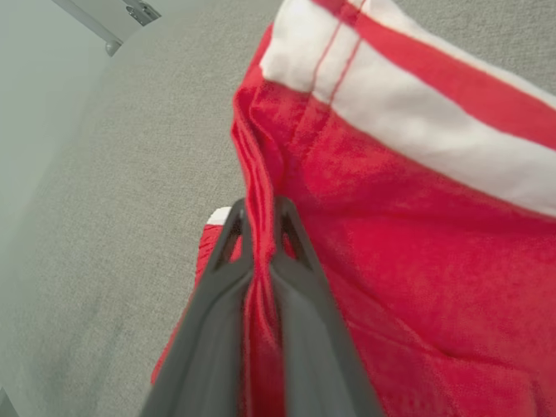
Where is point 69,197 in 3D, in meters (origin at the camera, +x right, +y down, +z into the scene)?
(-0.227, -0.011, 0.429)

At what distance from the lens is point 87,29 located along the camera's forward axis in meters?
0.86

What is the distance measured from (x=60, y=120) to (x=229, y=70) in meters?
0.72

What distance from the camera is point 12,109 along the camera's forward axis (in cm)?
78.6

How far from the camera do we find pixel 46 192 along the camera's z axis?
48.5 centimetres

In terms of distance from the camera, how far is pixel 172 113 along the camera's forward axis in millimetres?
350

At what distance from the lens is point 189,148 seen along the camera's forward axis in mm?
308

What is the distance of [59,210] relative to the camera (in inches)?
17.04

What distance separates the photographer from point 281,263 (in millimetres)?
82

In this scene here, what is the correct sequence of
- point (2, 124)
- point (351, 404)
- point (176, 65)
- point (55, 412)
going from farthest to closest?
1. point (2, 124)
2. point (176, 65)
3. point (55, 412)
4. point (351, 404)

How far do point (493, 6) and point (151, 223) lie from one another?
253 millimetres

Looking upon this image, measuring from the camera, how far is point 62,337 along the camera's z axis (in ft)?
1.10

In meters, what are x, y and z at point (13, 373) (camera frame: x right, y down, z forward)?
(-0.256, 0.161, 0.386)

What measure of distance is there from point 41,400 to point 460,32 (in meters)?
0.40

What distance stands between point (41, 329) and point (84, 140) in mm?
220

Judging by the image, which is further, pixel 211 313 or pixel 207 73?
pixel 207 73

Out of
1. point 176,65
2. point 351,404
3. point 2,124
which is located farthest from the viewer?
point 2,124

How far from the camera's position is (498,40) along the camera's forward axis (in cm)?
19.0

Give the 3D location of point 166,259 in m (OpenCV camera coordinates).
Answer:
(-0.076, 0.034, 0.278)

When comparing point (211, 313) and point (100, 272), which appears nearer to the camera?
point (211, 313)

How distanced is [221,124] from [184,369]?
0.814 feet

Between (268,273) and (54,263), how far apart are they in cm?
38.3
